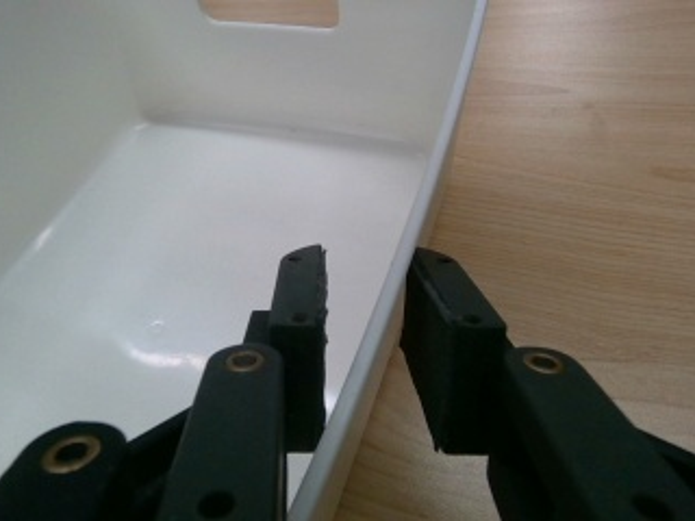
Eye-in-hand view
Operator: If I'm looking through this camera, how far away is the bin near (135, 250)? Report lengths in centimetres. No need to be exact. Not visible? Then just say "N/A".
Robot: 21 cm
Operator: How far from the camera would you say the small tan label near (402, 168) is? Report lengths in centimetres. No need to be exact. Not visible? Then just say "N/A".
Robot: N/A
